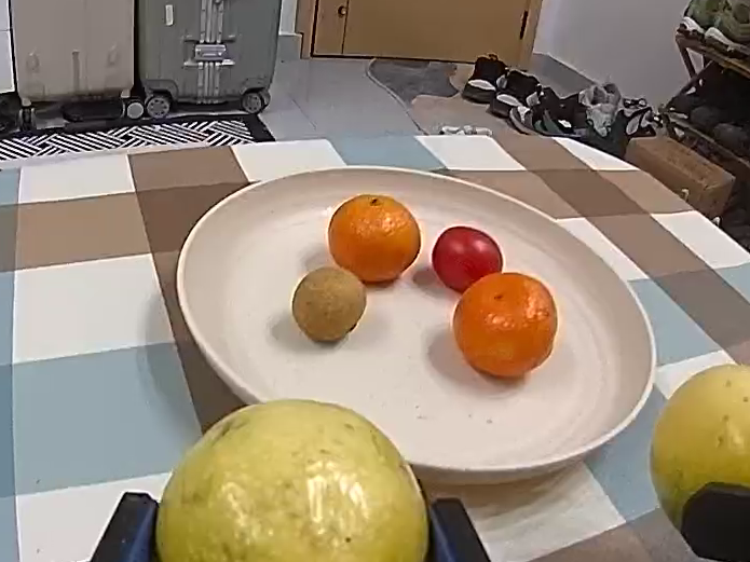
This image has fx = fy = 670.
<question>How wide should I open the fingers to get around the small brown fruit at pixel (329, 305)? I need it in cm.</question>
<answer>2.7 cm.</answer>
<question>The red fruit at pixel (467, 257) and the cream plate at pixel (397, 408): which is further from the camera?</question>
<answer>The red fruit.</answer>
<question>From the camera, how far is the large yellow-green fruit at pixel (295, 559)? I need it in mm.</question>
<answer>94 mm.</answer>
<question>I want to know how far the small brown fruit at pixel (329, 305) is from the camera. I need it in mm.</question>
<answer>250 mm.</answer>
